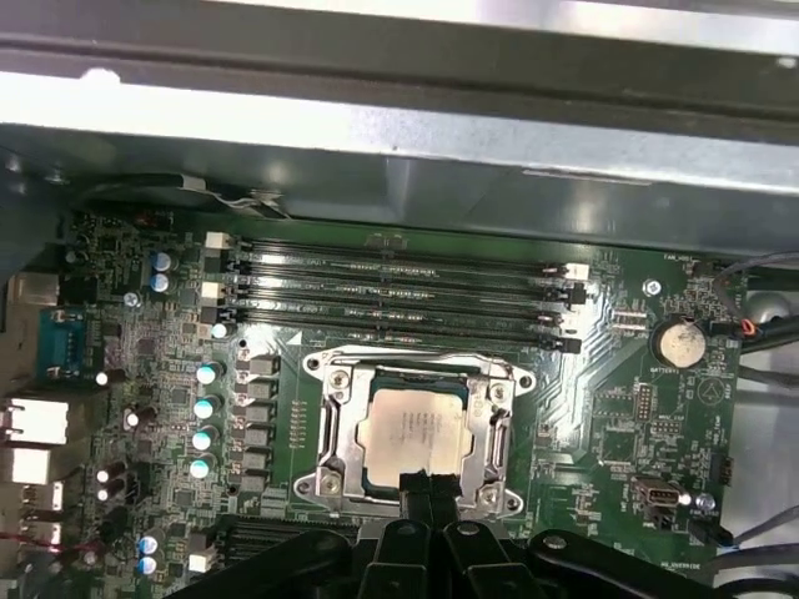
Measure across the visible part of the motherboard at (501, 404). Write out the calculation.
Physical span ≈ 28.7 cm
Opposite edges: (102, 404), (732, 404)
Apparent span = 732 − 102 = 630 px
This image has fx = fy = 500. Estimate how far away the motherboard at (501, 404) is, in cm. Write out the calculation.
Distance = focal length × physical span ÷ apparent span = 500 × 28.7 ÷ 630 = 22.8 cm
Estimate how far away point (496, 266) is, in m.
0.219
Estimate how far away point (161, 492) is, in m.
0.224
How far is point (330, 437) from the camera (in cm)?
21.8
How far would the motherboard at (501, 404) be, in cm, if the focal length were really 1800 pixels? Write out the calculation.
Distance = focal length × physical span ÷ apparent span = 1800 × 28.7 ÷ 630 = 82.0 cm
